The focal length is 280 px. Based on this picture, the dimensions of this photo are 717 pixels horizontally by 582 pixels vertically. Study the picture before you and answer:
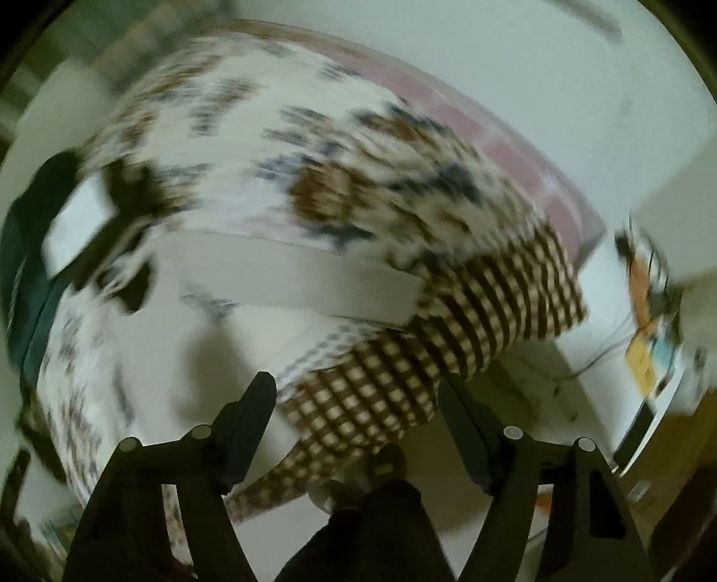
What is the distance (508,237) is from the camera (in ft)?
1.330

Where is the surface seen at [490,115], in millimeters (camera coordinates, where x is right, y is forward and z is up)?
(290, 455, 410)

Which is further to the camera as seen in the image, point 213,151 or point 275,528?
point 275,528

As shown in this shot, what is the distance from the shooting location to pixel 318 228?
1.424 ft

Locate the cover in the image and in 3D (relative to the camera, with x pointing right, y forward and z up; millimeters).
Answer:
(359,148), at (2, 456, 283)

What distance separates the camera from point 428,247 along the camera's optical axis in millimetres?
413

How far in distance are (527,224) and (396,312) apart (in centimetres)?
28.4

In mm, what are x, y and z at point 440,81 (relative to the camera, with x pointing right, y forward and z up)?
(194, 477, 520)

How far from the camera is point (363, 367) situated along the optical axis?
38.7 centimetres

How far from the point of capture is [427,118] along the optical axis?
45.6 cm

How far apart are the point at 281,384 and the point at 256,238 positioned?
0.789ft

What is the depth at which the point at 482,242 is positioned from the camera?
0.407 meters

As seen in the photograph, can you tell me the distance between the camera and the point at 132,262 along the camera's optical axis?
0.454m

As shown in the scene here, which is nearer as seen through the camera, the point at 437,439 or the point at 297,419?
the point at 297,419

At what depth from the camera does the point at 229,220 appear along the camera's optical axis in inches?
17.78

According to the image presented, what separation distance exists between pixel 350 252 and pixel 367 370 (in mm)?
178

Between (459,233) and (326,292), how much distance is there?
0.229 m

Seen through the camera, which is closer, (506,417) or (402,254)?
(402,254)
